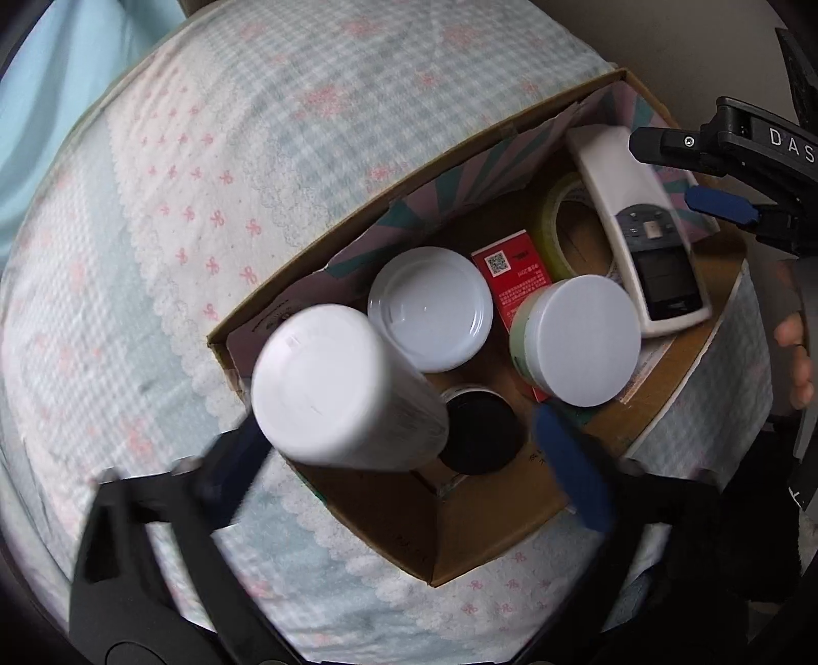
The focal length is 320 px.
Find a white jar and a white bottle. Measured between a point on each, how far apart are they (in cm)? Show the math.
White jar: pixel (427, 307), depth ≈ 16.9 cm
White bottle: pixel (338, 389), depth ≈ 8.1 cm
Offset in the image plane ≈ 3.7 cm
Depth offset = 16.9 - 8.1 = 8.8 cm
Distance = √(offset in the image plane² + depth offset²) = √(3.7² + 8.8²) = 9.5 cm
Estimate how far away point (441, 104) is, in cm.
23.1
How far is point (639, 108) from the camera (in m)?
0.15
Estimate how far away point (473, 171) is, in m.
0.15
